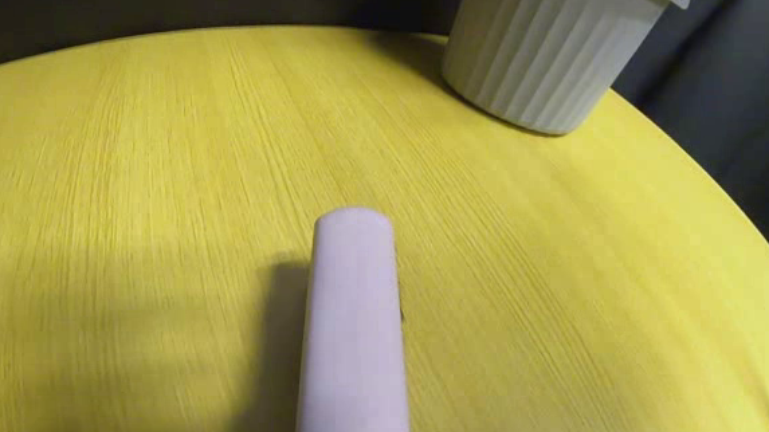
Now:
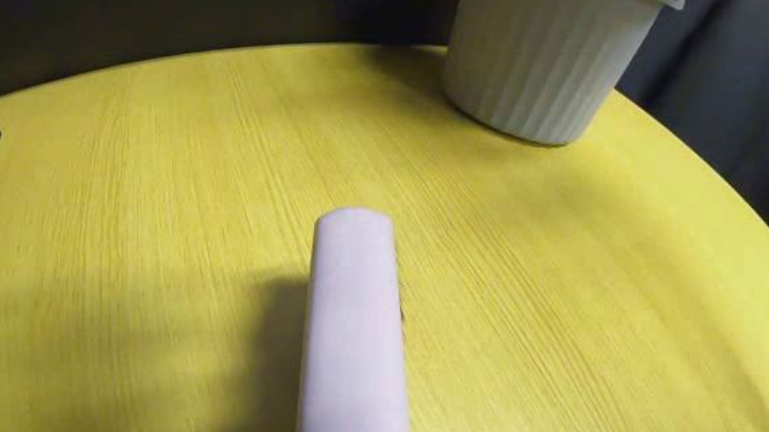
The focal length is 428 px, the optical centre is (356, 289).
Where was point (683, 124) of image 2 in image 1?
[677, 123]
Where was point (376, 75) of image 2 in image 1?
[378, 59]
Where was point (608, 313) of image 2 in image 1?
[605, 299]
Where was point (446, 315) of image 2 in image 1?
[445, 293]
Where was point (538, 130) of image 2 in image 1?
[537, 119]
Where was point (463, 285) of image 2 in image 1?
[463, 263]
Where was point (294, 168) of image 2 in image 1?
[293, 142]
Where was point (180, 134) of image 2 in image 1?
[177, 105]
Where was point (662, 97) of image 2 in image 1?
[658, 95]
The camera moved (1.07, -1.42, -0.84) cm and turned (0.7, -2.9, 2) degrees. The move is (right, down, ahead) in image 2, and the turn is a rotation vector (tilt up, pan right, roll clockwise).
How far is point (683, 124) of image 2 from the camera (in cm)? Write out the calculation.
Same point in image 1: (677, 123)
Lens distortion: too large to triangulate
Estimated depth ≈ 68.6 cm
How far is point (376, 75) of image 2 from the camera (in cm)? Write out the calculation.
Same point in image 1: (378, 59)
Lens distortion: too large to triangulate
Estimated depth ≈ 40.0 cm
